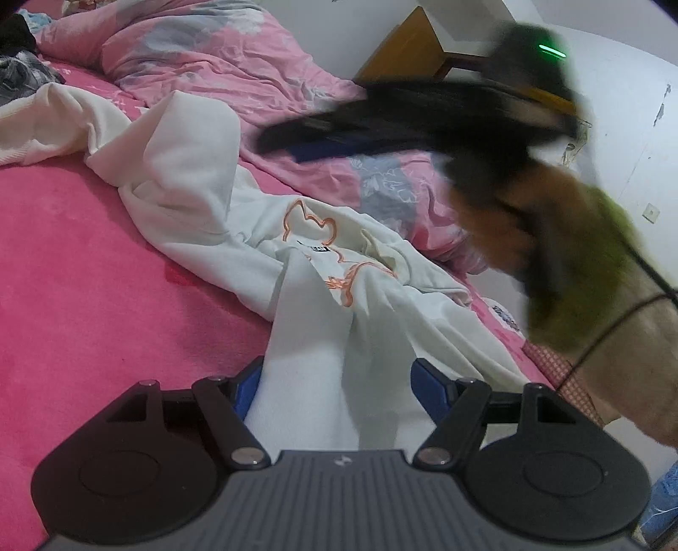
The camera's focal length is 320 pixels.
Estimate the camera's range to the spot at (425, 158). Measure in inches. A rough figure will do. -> That's 28 inches.
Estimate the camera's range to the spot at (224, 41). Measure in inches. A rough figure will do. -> That's 21 inches.
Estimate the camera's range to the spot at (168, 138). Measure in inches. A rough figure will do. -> That's 6 inches.
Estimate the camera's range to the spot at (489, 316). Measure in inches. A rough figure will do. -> That's 28 inches.
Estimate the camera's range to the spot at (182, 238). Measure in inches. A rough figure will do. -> That's 7 inches.
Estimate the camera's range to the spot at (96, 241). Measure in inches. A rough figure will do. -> That's 6 inches.
